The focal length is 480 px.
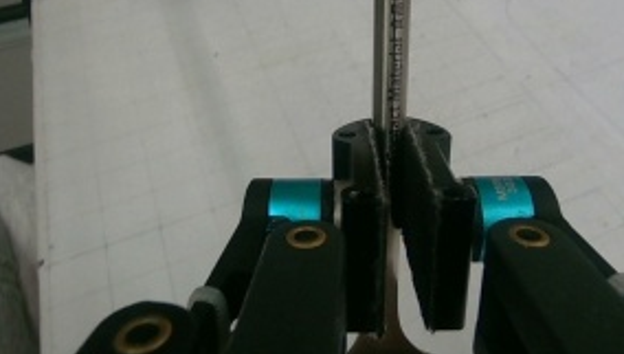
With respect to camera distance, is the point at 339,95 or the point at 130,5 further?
the point at 130,5

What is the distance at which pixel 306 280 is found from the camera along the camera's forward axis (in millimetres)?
62

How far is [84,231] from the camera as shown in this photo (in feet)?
0.712

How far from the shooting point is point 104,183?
0.230 m

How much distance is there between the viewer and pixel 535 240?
6.9cm

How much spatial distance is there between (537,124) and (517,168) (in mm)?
31

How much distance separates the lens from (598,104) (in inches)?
9.35

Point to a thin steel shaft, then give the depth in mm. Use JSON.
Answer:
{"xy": [392, 12], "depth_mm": 90}

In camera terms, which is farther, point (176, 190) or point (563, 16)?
point (563, 16)

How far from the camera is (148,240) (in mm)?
213

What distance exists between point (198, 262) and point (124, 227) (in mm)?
40

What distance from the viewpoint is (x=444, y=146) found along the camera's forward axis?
0.096 m

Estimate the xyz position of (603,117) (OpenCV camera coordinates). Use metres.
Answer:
(0.148, -0.030, 0.233)

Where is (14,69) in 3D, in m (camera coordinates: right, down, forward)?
(-0.726, -0.265, 1.185)

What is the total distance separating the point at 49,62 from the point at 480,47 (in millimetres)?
249

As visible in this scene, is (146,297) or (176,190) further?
(176,190)

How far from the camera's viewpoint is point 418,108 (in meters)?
0.243

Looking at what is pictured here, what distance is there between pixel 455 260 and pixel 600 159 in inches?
7.25
